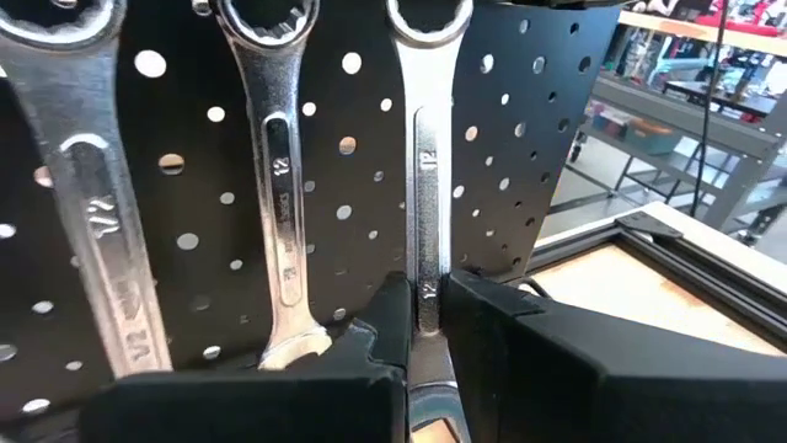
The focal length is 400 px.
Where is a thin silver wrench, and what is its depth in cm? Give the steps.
Position in the image: (427, 49)
Edge pixels: (429, 32), (429, 334)
Apparent span = 334 − 32 = 302 px
Real span ≈ 7.4 cm
Depth = focal length × real span ÷ apparent span = 400 × 7.4 ÷ 302 = 9.8 cm
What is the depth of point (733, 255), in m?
0.493
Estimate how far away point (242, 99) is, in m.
0.113
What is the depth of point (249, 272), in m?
0.145
